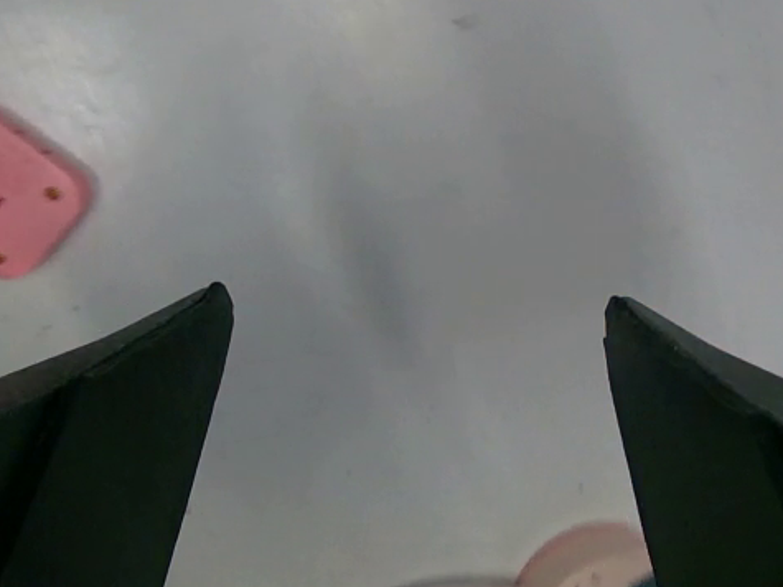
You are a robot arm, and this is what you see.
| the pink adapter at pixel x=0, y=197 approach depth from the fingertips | 10 cm |
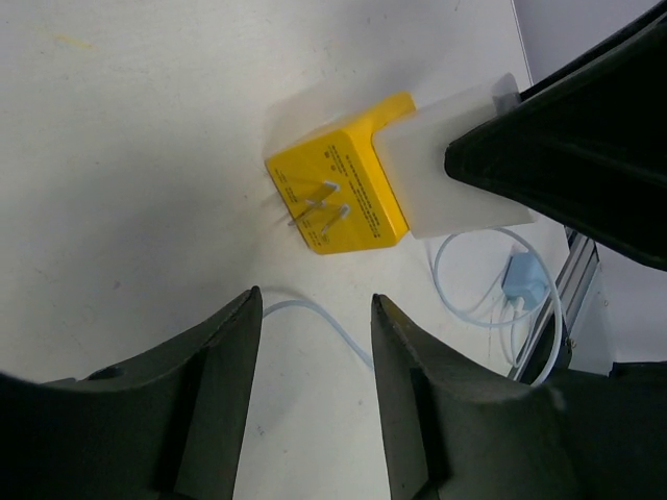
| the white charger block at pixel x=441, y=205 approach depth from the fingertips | 4 cm |
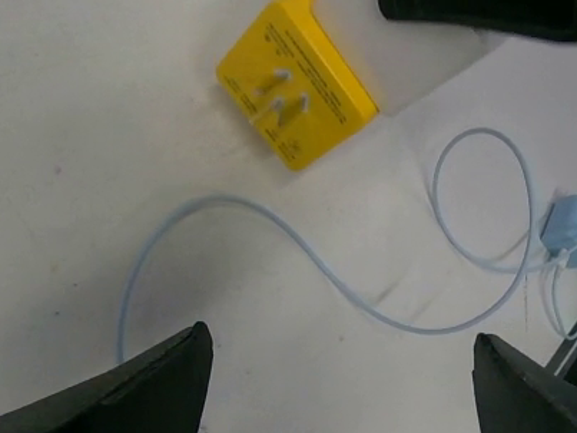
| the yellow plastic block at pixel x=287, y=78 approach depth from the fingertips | 13 cm |
